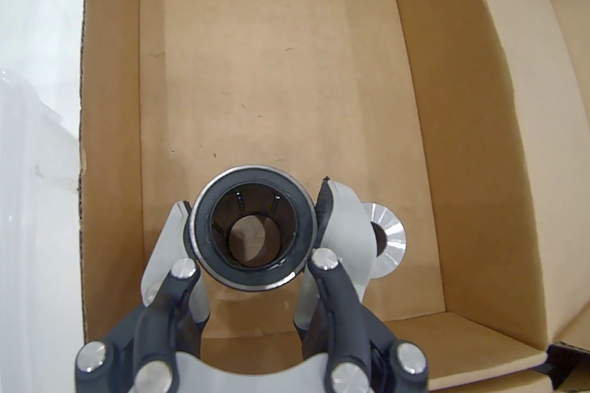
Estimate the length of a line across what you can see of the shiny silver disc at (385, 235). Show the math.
Physical size ≈ 3.3 cm
Edges: (383, 205), (389, 273)
Apparent size = √((389 − 383)² + (273 − 205)²) = 68 px
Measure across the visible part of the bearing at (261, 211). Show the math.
Physical size ≈ 5.1 cm
Edges: (222, 283), (283, 172)
Apparent size = √((283 − 222)² + (283 − 172)²) = 127 px
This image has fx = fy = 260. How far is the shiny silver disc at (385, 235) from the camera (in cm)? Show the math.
Distance from the camera = focal length × physical size ÷ apparent size = 260 × 3.3 ÷ 68 = 12.6 cm
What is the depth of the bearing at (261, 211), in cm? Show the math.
Distance from the camera = focal length × physical size ÷ apparent size = 260 × 5.1 ÷ 127 = 10.4 cm
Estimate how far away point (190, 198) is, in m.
0.17
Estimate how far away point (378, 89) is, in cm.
19.1
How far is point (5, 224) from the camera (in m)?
0.17
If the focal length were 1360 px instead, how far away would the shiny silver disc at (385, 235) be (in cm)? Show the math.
Distance from the camera = focal length × physical size ÷ apparent size = 1360 × 3.3 ÷ 68 = 66.0 cm
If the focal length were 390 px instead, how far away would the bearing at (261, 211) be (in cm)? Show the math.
Distance from the camera = focal length × physical size ÷ apparent size = 390 × 5.1 ÷ 127 = 15.7 cm
